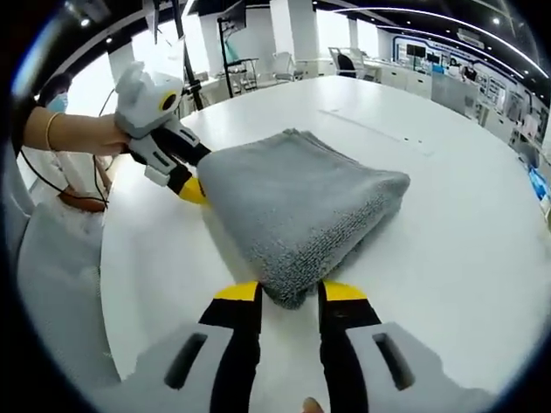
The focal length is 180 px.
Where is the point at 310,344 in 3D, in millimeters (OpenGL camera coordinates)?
(25, -107, -112)

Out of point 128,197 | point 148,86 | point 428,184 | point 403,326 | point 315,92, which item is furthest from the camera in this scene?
point 315,92

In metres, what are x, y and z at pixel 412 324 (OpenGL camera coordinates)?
(0.113, -0.101, -0.099)

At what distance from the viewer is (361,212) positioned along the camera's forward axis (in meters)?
0.114

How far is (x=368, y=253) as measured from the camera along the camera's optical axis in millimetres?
155

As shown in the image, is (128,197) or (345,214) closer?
(345,214)

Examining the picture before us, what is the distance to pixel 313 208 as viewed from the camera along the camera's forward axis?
12.6 cm

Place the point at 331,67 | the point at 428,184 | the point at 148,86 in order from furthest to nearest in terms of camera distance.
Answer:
the point at 331,67, the point at 428,184, the point at 148,86

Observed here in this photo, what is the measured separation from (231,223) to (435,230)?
0.704ft

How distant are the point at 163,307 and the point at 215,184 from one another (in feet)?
0.467

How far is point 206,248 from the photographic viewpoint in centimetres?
19.0

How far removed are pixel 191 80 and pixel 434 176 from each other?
3.344ft

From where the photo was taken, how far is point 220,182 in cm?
17.6

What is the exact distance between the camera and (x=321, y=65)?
2.988 m

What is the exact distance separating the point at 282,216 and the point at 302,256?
34 millimetres

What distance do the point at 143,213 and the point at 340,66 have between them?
102.68 inches

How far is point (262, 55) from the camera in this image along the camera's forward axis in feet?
11.782

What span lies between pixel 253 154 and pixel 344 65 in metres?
2.584

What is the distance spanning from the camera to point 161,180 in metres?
0.181

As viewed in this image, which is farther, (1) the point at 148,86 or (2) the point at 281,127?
(2) the point at 281,127

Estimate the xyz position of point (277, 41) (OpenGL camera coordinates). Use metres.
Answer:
(-0.024, 4.021, -3.186)

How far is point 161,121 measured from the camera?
18.0 cm

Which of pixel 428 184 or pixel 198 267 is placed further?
pixel 428 184
